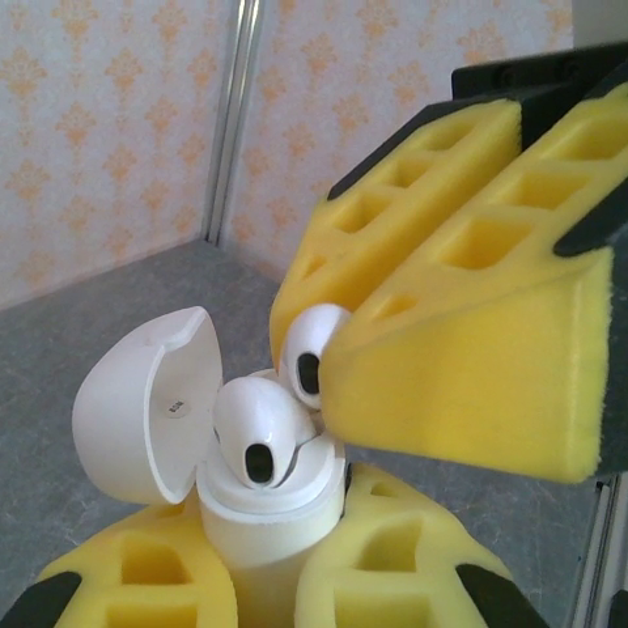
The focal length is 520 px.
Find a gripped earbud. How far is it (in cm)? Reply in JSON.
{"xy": [317, 323], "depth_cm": 7.3}
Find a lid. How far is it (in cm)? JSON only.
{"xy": [143, 431], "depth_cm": 6.4}
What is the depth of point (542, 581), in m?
0.507
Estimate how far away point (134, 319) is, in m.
0.707
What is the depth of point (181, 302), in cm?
76.3
